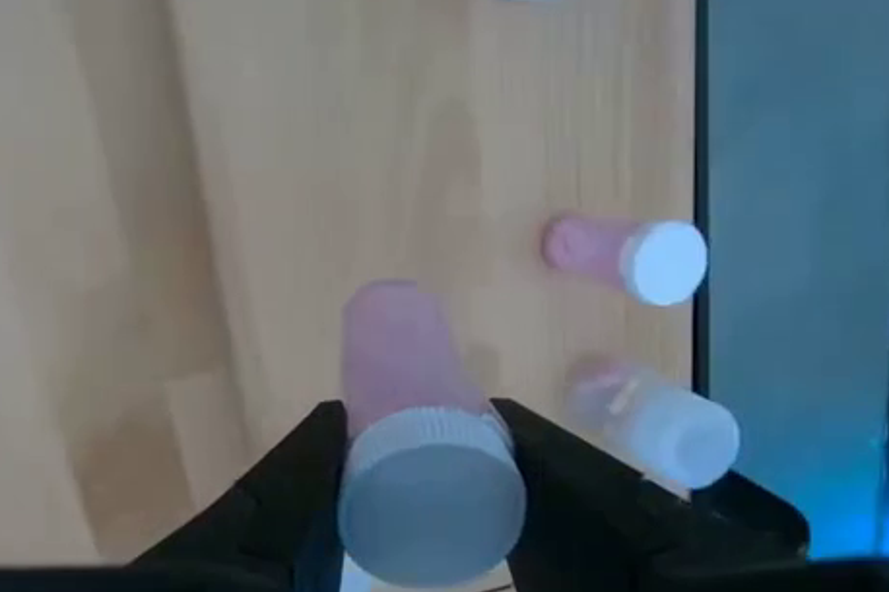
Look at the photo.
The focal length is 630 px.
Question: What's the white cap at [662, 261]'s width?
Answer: It measures about 2.7 cm.

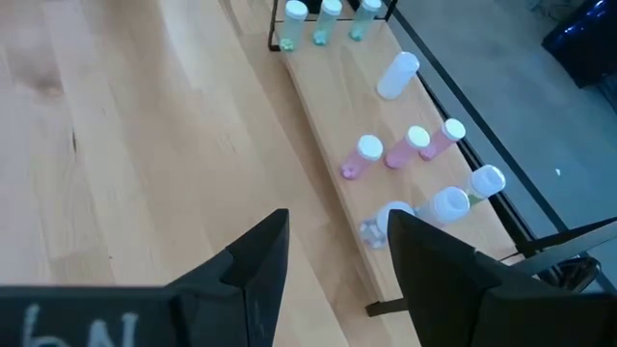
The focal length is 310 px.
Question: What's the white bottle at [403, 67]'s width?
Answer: It measures about 3.4 cm.

